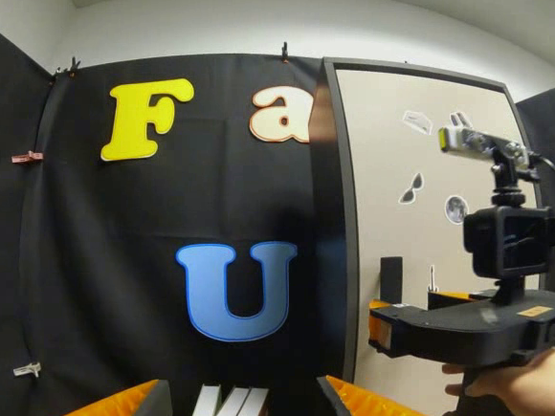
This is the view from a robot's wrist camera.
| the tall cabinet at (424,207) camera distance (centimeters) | 41.5 |
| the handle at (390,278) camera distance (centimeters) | 37.6 |
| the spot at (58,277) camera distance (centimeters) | 65.3 |
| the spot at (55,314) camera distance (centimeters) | 61.4 |
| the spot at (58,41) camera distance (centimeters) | 84.7 |
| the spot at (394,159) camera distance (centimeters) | 42.6 |
